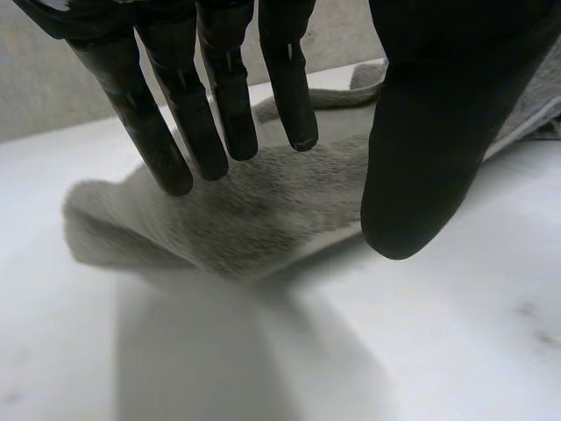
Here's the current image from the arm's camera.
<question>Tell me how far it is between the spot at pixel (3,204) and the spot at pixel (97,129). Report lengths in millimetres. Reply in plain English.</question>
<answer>The distance from the spot at pixel (3,204) to the spot at pixel (97,129) is 231 mm.</answer>
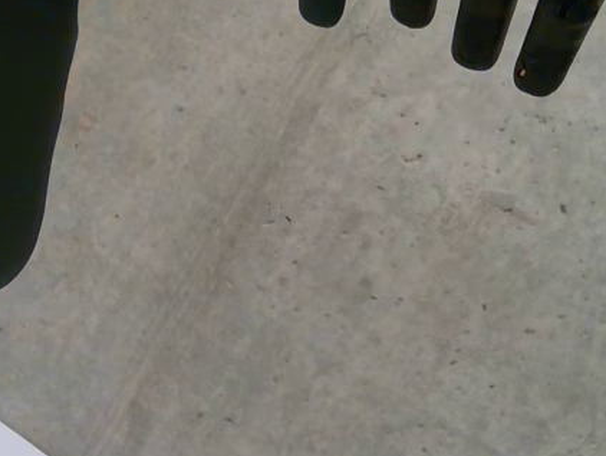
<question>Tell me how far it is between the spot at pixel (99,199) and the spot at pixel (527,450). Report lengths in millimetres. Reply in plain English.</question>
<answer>The distance from the spot at pixel (99,199) to the spot at pixel (527,450) is 630 mm.</answer>
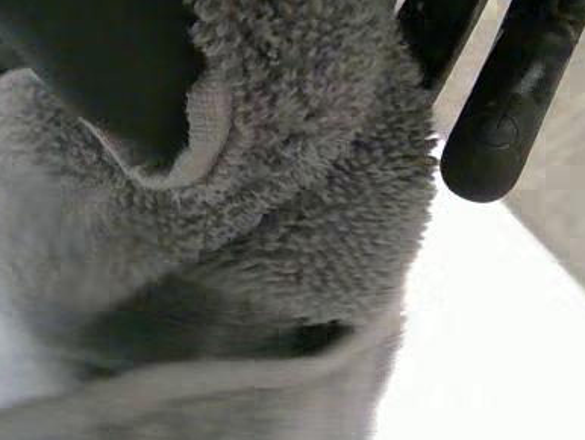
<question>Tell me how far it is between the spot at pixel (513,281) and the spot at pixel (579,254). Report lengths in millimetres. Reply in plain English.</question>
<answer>The distance from the spot at pixel (513,281) to the spot at pixel (579,254) is 120 mm.</answer>
